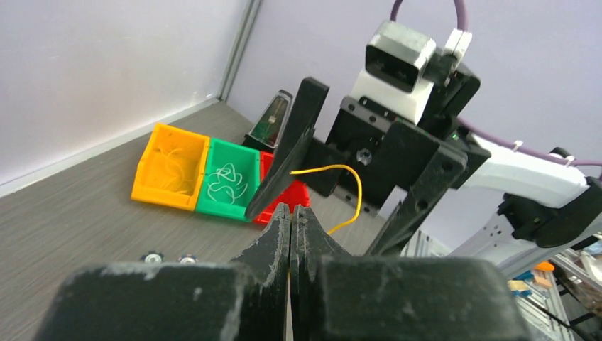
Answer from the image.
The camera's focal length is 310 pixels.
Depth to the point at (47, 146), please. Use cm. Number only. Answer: 56.7
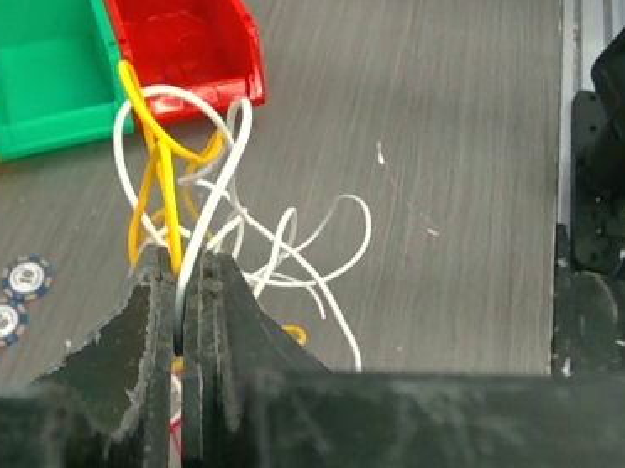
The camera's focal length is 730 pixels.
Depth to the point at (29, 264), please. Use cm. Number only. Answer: 55.9
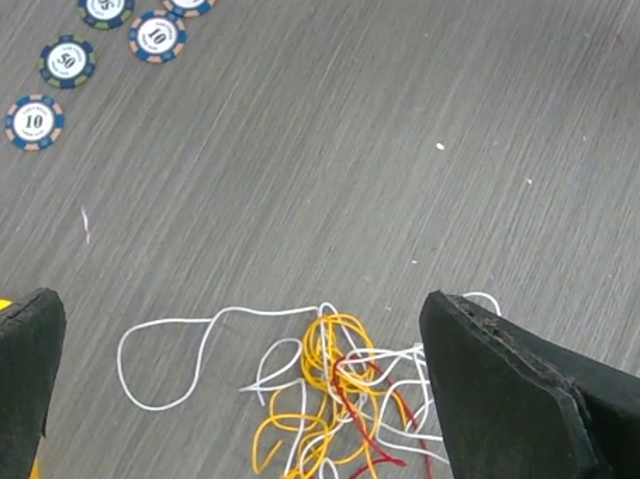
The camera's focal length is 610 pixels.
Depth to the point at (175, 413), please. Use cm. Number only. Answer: 36.9
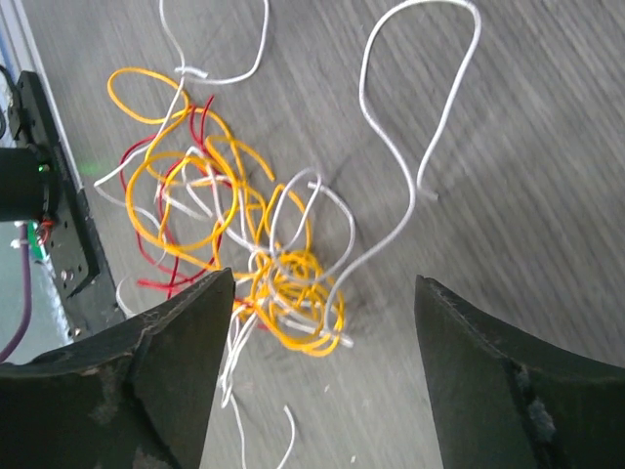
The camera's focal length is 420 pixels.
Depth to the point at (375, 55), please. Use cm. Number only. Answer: 16.6
